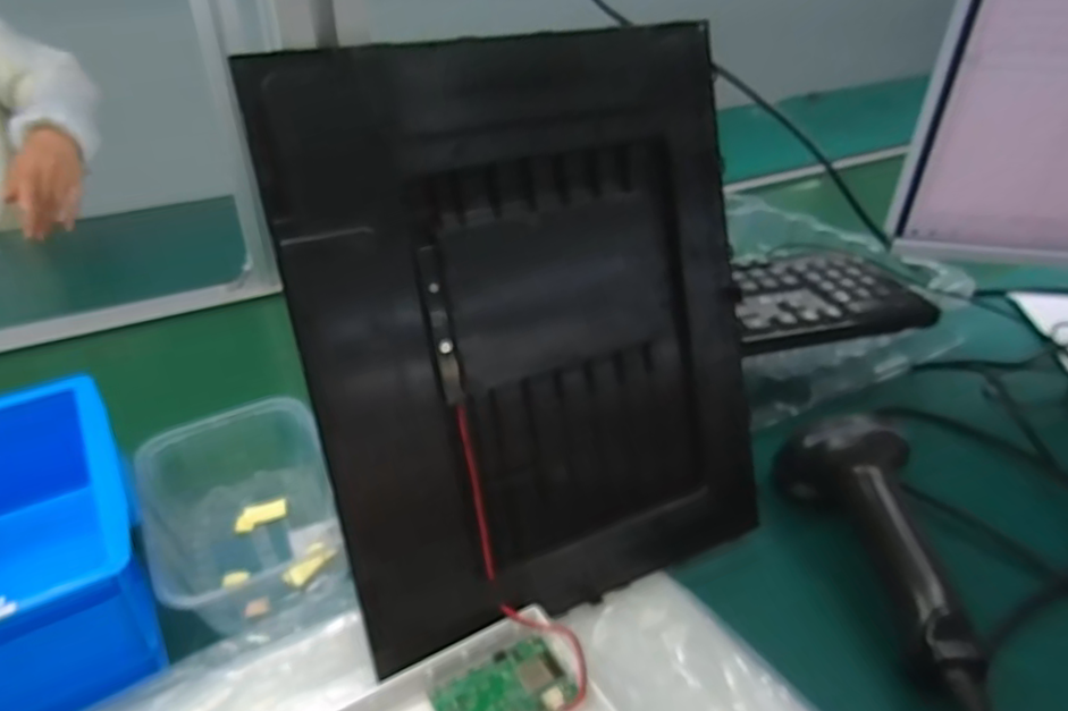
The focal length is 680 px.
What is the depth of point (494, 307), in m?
0.338
